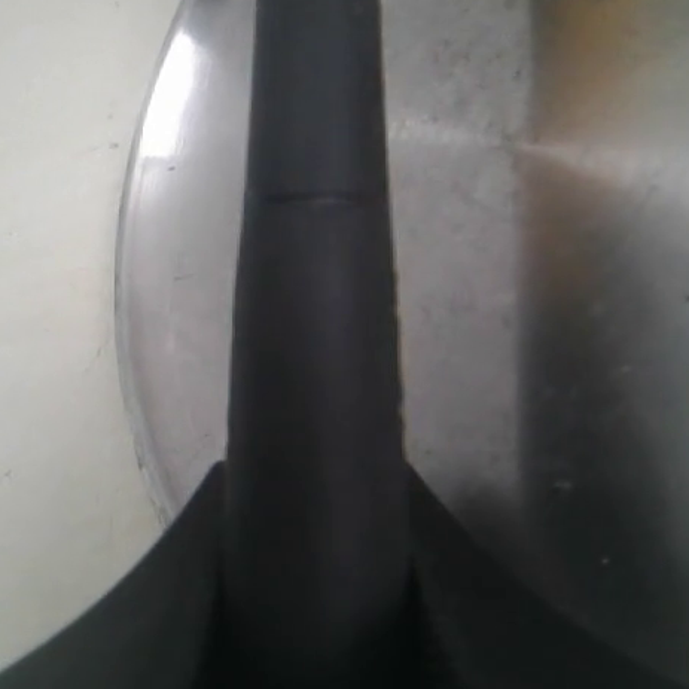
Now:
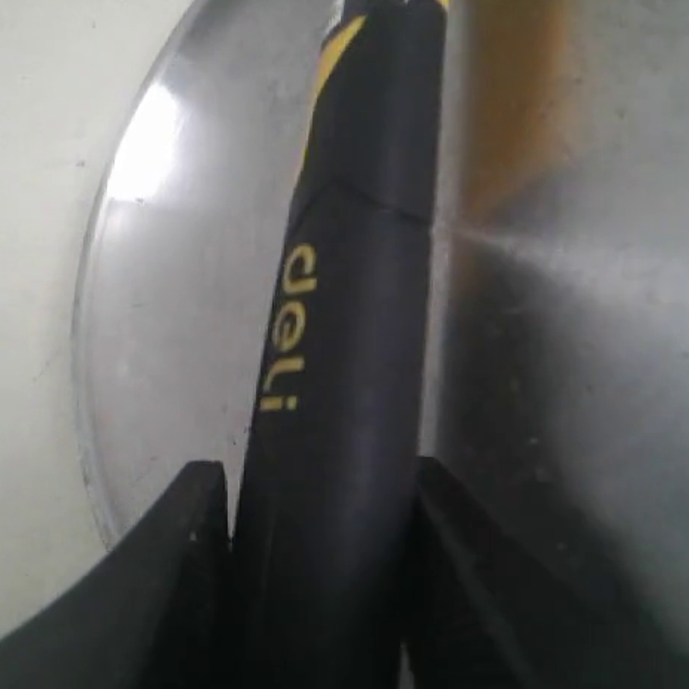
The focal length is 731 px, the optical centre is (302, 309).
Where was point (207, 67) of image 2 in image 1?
[228, 16]
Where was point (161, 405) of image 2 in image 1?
[210, 378]
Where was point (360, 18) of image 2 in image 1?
moved
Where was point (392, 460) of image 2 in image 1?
moved
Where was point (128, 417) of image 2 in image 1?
[178, 393]
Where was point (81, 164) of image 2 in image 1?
[114, 146]
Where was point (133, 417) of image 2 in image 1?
[182, 393]
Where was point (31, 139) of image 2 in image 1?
[65, 128]
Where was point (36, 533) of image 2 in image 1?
[100, 525]
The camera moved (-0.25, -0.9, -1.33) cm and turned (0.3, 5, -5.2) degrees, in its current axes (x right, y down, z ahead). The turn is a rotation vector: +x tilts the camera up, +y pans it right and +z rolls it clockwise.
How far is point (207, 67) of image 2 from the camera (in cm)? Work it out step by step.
Same point in image 1: (228, 16)
Lens distortion: small
With the camera's turn undone = (228, 16) rotated by (-0.3, -5, 5.2) degrees = (190, 9)
Disparity in y = 9 − 67 = -58 px
Pixels from centre = 9 − 309 = -300 px
Depth = (focal length × move down − pixels from centre × move ahead) / disparity = (731 × (-0.9) − (-300) × (-1.33)) / (-58) = (-657.9 − 399) / (-58) = -1056.9 / (-58) = 18.2 cm
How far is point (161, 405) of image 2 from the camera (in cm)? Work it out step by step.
Same point in image 1: (210, 378)
Lens distortion: small
With the camera's turn undone = (210, 378) rotated by (-0.3, -5, 5.2) degrees = (138, 371)
Disparity in y = 371 − 405 = -34 px
Pixels from centre = 371 − 309 = 62 px
Depth = (focal length × move down − pixels from centre × move ahead) / disparity = (731 × (-0.9) − 62 × (-1.33)) / (-34) = (-657.9 − (-82.46)) / (-34) = -575.44 / (-34) = 16.9 cm
